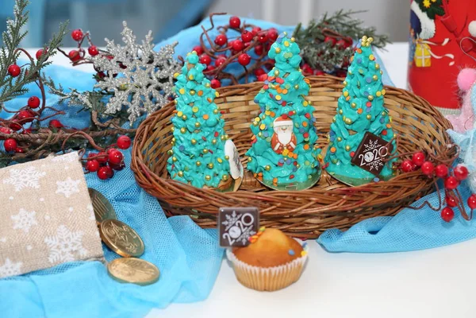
Measured along its longest side, the wicker basket is about 31.8 centimetres.
Measured along its longest side, the turquoise frosted cone cookie at (285, 125) is about 16.3 centimetres.
The physical width of the turquoise frosted cone cookie at (285, 125) comes out to 6.5 centimetres.
